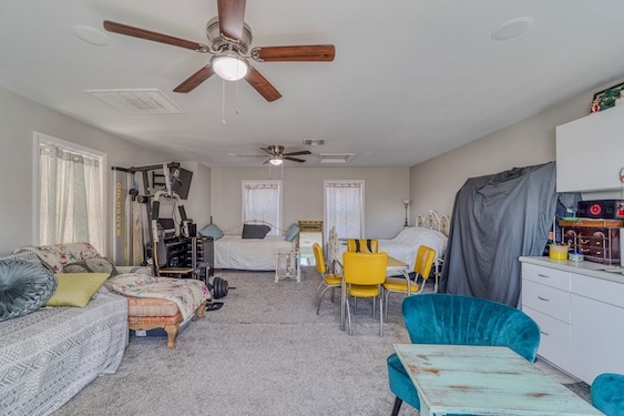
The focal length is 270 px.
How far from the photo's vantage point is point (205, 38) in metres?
1.78

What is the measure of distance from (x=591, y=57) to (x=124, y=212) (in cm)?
544

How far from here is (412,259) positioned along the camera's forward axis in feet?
15.5

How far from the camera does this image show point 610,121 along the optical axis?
2.28 meters

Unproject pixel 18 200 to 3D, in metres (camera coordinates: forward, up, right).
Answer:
(2.51, 0.08, -2.93)

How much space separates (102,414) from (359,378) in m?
1.82

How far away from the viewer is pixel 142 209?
4.30 meters

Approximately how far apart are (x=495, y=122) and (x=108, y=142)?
523 cm

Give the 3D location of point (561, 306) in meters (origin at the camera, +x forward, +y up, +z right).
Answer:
(2.27, -0.80, 1.99)

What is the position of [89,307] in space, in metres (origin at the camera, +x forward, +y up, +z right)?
(2.03, -0.80, -1.79)

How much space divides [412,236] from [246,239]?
12.1 ft

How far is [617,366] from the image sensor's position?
1869 millimetres

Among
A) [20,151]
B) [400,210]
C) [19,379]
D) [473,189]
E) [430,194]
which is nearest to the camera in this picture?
[19,379]

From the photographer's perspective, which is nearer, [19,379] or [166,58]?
[19,379]

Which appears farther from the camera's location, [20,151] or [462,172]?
[462,172]

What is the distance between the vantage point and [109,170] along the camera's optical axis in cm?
372

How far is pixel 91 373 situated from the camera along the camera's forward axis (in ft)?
6.38

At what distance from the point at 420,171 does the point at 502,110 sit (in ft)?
11.0

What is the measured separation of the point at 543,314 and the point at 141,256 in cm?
512

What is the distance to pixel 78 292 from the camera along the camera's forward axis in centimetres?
206

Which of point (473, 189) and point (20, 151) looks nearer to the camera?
point (20, 151)

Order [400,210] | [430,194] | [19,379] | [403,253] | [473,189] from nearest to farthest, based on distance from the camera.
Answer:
[19,379] < [473,189] < [403,253] < [430,194] < [400,210]

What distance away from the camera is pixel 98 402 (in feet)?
5.80
